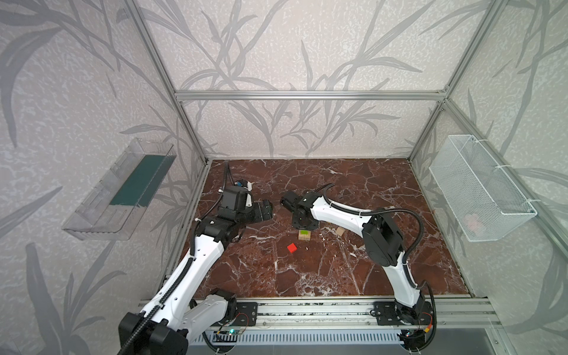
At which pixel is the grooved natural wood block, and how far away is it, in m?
(303, 235), 0.913 m
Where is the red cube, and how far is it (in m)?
(292, 247), 0.904 m
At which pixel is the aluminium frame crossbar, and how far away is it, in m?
(179, 95), 0.956 m
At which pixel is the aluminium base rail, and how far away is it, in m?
(320, 312), 0.766 m
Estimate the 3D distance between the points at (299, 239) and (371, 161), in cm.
62.6
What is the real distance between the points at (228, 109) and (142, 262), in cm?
72.2
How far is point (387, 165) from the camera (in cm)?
121.7
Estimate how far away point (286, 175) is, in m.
1.165
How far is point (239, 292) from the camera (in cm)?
80.1
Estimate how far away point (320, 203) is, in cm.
65.1
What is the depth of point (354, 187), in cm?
112.1
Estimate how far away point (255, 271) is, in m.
0.848
